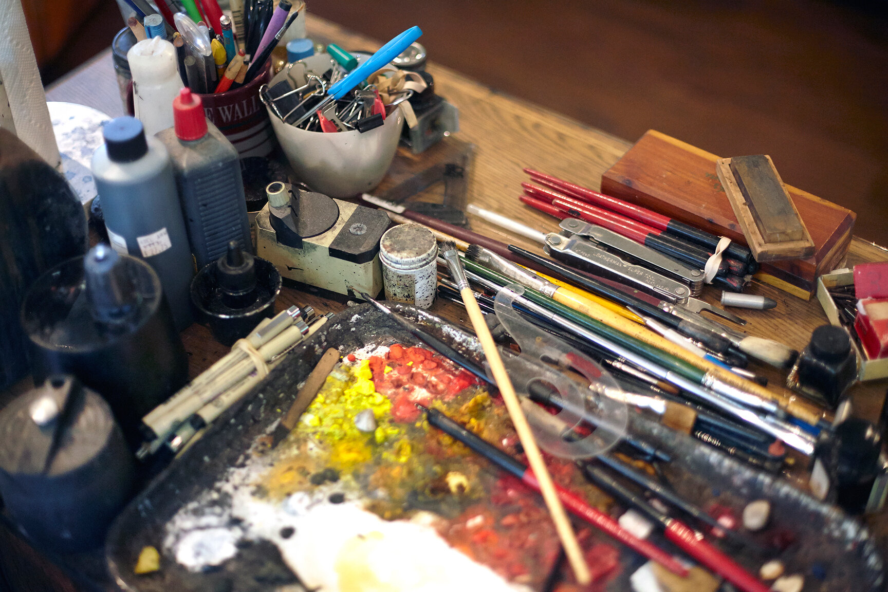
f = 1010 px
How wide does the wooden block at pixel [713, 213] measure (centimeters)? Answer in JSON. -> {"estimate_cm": 5.2}
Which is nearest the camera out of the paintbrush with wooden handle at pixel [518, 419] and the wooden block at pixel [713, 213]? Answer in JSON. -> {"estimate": "paintbrush with wooden handle"}
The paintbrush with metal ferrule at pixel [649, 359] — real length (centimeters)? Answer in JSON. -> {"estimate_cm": 23.1}
